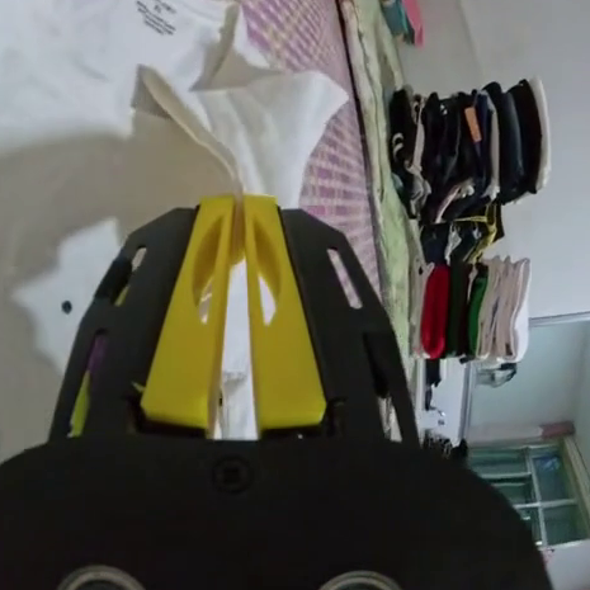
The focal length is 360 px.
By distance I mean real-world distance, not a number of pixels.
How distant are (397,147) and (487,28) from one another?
2.129m

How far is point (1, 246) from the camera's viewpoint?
5.20 inches

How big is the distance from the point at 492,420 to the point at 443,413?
3997 millimetres

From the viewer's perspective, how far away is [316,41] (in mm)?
614

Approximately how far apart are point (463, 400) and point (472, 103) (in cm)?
246.2

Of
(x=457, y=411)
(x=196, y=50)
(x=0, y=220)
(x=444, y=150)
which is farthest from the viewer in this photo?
(x=457, y=411)

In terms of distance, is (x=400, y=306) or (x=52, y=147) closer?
(x=52, y=147)

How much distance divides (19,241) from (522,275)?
123.2cm

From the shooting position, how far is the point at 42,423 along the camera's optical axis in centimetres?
15.7

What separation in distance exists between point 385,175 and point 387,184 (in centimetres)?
2.9

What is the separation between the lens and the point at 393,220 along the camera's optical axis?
3.418ft

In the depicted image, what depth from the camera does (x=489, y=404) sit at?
228.50 inches

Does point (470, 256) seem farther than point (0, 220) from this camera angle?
Yes

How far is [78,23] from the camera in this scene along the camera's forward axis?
5.66 inches

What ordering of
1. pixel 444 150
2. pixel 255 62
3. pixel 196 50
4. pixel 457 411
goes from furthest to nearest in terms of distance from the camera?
pixel 457 411 → pixel 444 150 → pixel 255 62 → pixel 196 50

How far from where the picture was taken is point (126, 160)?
197 mm

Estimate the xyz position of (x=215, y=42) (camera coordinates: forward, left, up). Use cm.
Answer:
(27.1, 7.2, 23.2)

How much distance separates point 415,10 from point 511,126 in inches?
69.33

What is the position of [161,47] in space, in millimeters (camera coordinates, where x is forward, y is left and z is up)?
(212, 100, 182)

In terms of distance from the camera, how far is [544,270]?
2315mm

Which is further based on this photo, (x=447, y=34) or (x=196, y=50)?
(x=447, y=34)

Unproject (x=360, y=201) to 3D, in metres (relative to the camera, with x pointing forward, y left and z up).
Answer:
(0.868, -0.168, 0.227)

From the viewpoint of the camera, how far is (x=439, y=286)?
3.797ft
